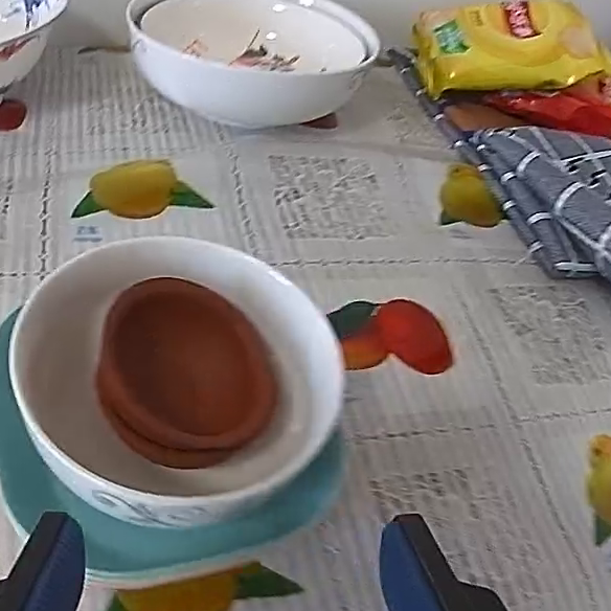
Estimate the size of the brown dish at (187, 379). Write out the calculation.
Physical span ≈ 7.3 cm
Edge pixels: (127, 288), (233, 452)
Span in the image = √((233 - 127)² + (452 - 288)²) = 195 px
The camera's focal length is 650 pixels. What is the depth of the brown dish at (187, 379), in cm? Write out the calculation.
Depth = focal length × physical span / span in the image = 650 × 7.3 / 195 = 24.3 cm
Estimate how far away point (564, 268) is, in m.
0.394
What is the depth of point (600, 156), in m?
0.447
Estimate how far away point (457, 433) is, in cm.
32.2
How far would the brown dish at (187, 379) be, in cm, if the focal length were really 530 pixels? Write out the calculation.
Depth = focal length × physical span / span in the image = 530 × 7.3 / 195 = 19.8 cm
